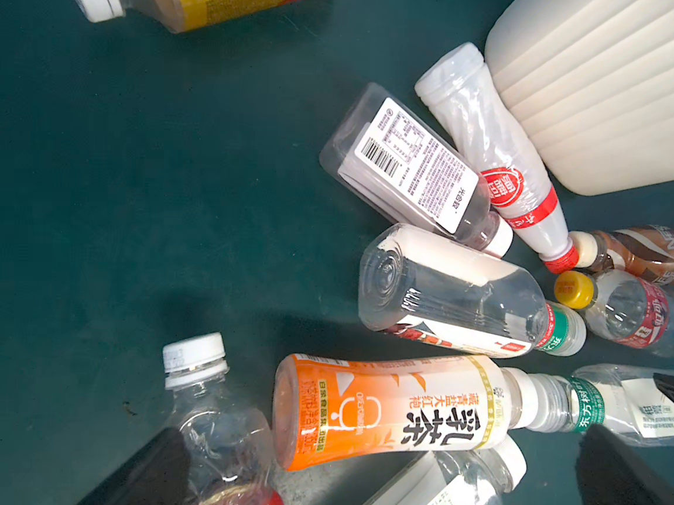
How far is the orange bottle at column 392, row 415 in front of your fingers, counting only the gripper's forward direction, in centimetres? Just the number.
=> 9.3
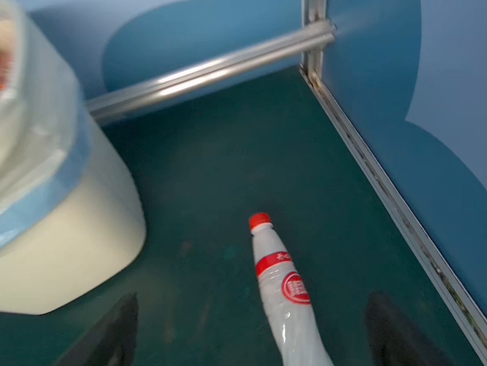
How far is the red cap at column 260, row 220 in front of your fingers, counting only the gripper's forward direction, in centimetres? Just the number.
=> 24.9
